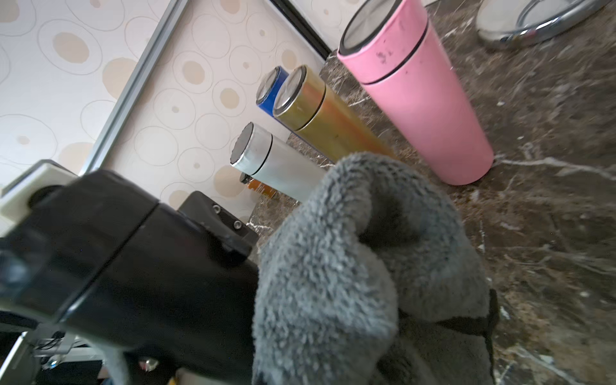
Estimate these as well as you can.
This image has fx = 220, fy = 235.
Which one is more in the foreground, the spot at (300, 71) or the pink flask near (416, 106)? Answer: the pink flask near (416, 106)
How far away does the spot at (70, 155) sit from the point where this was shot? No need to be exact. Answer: 530 mm
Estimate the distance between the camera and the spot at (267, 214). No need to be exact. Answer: 644 mm
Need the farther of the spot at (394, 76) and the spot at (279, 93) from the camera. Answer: the spot at (279, 93)
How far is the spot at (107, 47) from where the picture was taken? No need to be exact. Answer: 522 mm
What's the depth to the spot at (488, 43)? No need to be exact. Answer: 311 mm
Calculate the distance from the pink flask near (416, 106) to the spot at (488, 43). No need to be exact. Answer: 247 mm
